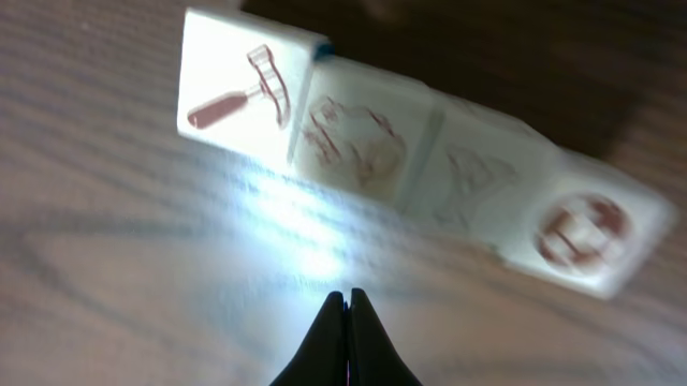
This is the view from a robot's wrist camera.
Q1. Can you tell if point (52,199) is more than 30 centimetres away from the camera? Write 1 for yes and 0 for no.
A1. 0

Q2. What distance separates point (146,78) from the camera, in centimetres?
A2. 11.2 centimetres

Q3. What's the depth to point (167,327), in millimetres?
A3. 160 millimetres

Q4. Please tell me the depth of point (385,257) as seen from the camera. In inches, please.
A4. 5.2 inches

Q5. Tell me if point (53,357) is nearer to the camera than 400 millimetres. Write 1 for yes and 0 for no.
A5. 1

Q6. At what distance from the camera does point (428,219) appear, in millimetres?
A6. 90 millimetres

